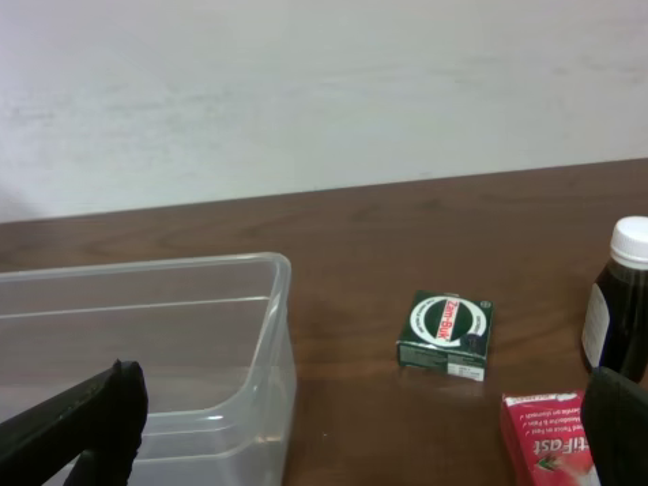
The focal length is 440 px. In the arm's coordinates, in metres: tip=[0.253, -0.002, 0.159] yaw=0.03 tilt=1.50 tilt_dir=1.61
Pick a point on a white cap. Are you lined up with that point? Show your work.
White cap: at (641, 243)
Going straight down, the gripper lands: below the image
Offset right in the image ≈ 0.149 m
Offset up in the image ≈ 0.151 m
Image right, in the arm's axes = (cos(yaw), sin(yaw)) = (cos(0.03), sin(0.03)) = (1.000, 0.030)
Image up, in the arm's axes = (-sin(yaw), cos(yaw)) = (-0.030, 1.000)
Move = offset right · image right + offset up · image up = 0.149 · (1.000, 0.030) + 0.151 · (-0.030, 1.000) = (0.144, 0.155) m
Target = tip + move = (0.253, -0.002) + (0.144, 0.155) = (0.397, 0.153) m
Distance to move = √(0.144² + 0.155²) = 0.212 m
Lined up (within 0.02 m)? 0.212 ≥ 0.02, so no
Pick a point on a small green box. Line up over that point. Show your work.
Small green box: at (447, 328)
Going straight down, the gripper lands: below the image
Offset right in the image ≈ 0.041 m
Offset up in the image ≈ 0.185 m
Image right, in the arm's axes = (cos(yaw), sin(yaw)) = (cos(0.03), sin(0.03)) = (1.000, 0.030)
Image up, in the arm's axes = (-sin(yaw), cos(yaw)) = (-0.030, 1.000)
Move = offset right · image right + offset up · image up = 0.041 · (1.000, 0.030) + 0.185 · (-0.030, 1.000) = (0.035, 0.186) m
Target = tip + move = (0.253, -0.002) + (0.035, 0.186) = (0.288, 0.184) m
Distance to move = √(0.035² + 0.186²) = 0.189 m
Already lined up (within 0.02 m)? 0.189 ≥ 0.02, so no
